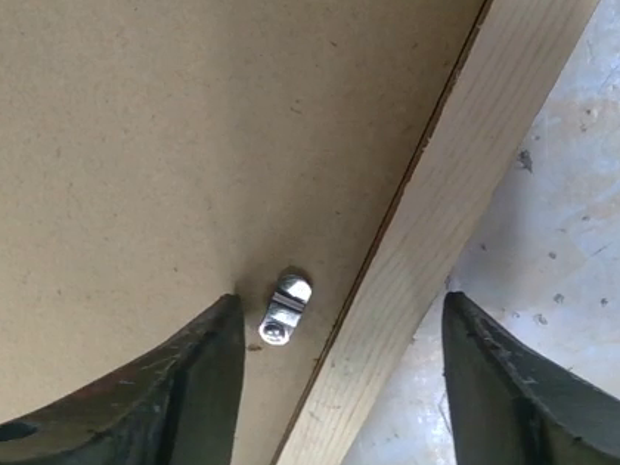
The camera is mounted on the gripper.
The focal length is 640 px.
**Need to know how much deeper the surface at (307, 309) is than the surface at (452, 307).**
about 2 centimeters

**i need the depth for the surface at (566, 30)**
about 11 centimeters

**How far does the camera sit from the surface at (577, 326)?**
about 15 centimeters

